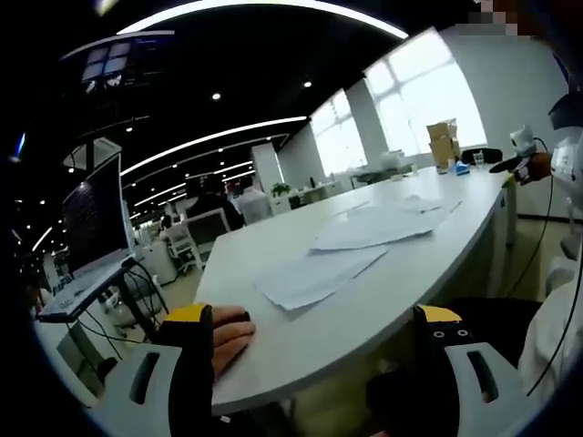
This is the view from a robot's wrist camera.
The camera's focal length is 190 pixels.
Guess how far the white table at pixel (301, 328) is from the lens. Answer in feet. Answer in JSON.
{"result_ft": 0.7}
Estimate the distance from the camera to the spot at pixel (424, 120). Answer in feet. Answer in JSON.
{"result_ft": 7.0}
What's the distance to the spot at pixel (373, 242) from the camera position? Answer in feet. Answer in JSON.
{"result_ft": 1.3}
